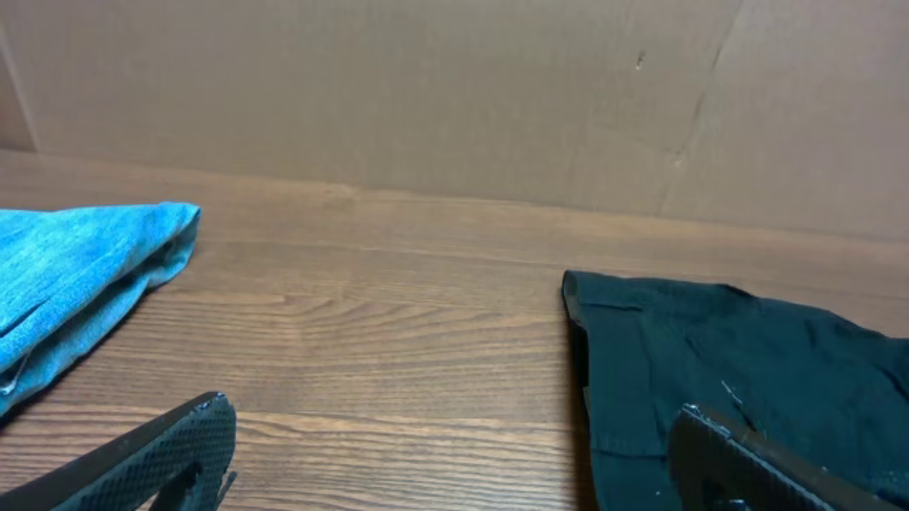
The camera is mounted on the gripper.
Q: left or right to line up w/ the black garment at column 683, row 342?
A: right
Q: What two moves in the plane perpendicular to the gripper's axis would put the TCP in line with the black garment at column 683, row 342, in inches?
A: right 7.0 inches, down 5.8 inches
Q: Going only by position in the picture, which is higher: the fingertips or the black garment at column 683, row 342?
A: the black garment at column 683, row 342
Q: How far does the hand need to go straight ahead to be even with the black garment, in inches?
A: 8.8 inches
